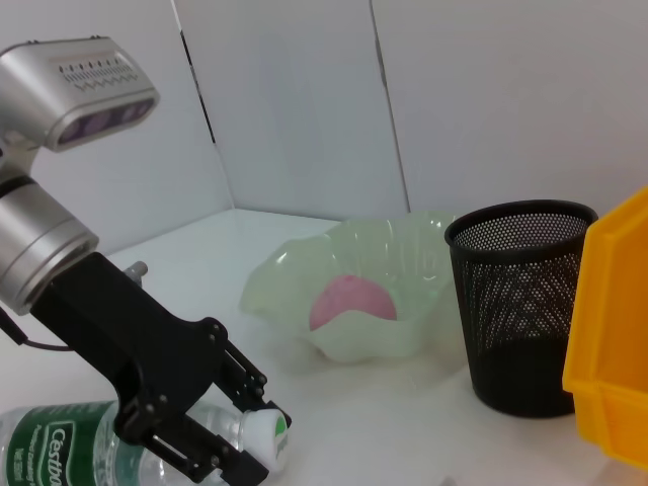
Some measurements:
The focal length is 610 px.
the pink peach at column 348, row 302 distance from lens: 0.45 meters
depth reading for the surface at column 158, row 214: 0.94 meters
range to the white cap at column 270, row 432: 0.34 meters
